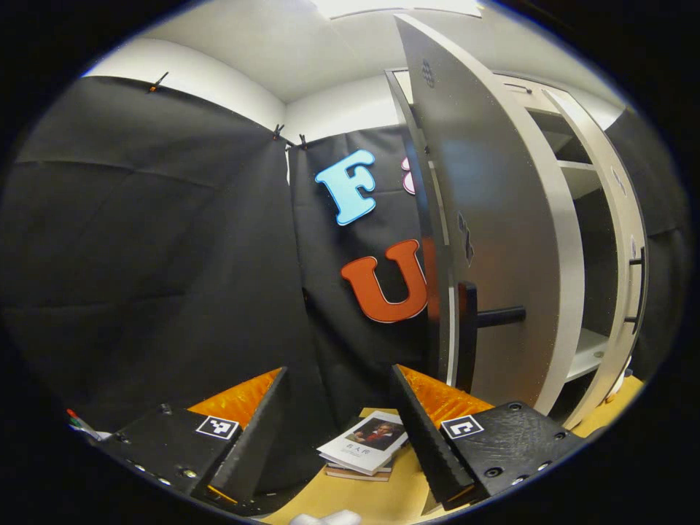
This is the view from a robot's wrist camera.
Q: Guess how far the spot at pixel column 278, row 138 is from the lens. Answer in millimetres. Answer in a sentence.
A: The distance from the camera to the spot at pixel column 278, row 138 is 867 millimetres.
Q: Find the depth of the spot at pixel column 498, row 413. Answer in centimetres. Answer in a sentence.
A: The distance from the camera to the spot at pixel column 498, row 413 is 6.0 centimetres.
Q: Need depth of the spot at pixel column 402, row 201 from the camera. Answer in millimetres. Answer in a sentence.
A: The spot at pixel column 402, row 201 is at a depth of 883 millimetres.
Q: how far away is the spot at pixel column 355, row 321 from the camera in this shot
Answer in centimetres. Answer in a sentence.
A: In this image, the depth of the spot at pixel column 355, row 321 is roughly 95.6 centimetres.
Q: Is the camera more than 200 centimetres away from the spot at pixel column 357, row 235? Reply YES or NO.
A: NO
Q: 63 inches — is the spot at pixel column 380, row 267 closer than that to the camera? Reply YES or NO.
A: YES
